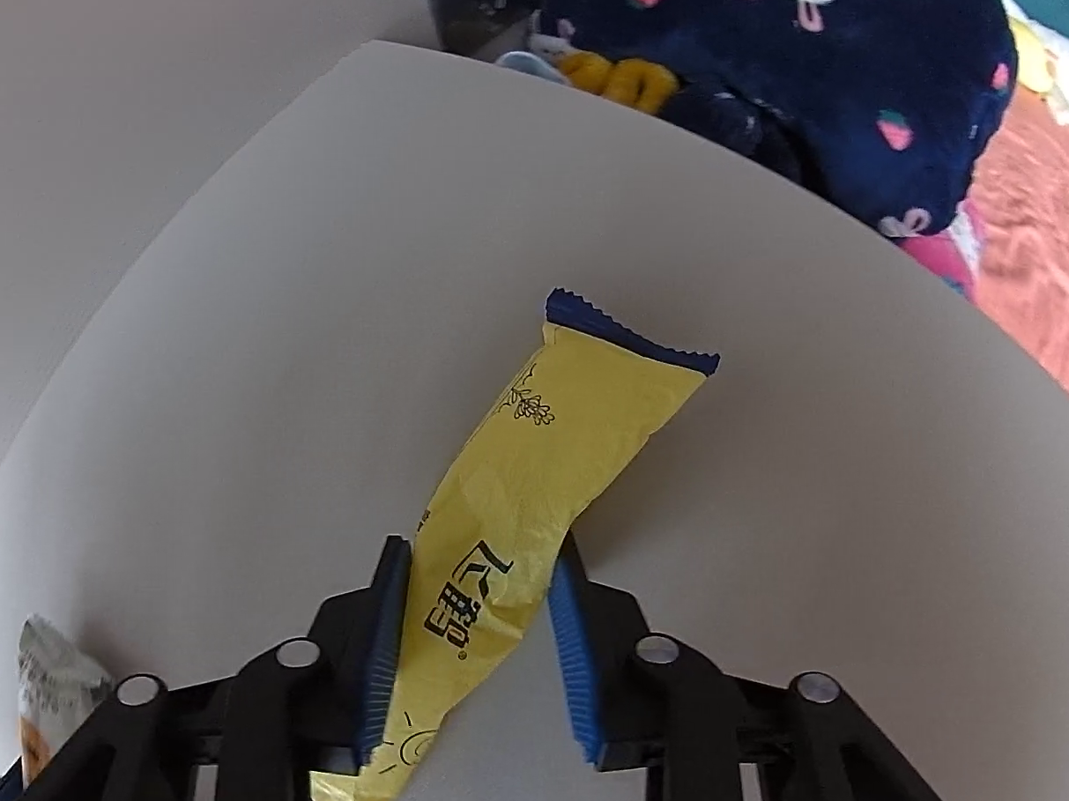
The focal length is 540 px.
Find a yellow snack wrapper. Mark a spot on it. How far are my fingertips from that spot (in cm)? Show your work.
Where the fingertips would meet: pixel (482, 564), depth ≈ 12.9 cm
Yellow snack wrapper: pixel (598, 389), depth ≈ 11.6 cm
Forward = object depth - fingertip depth = 11.6 - 12.9 = -1.3 cm
Right of the fingertips ≈ 2.5 cm
Down from the fingertips ≈ -4.2 cm
Distance = sqrt(forward^2 + right^2 + down^2) = sqrt((-1.3)^2 + 2.5^2 + (-4.2)^2) = 5.1 cm
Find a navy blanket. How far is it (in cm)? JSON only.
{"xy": [838, 51], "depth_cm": 17.1}
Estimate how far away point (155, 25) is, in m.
0.138
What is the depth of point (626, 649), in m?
0.079
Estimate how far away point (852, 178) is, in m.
0.209
